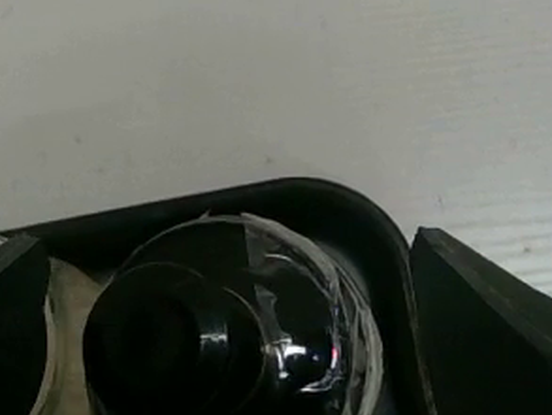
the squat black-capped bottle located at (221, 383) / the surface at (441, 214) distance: 0.151 meters.
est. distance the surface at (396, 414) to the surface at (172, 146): 0.123 meters.
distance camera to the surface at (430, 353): 0.142 meters.
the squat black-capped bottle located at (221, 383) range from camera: 0.124 meters.
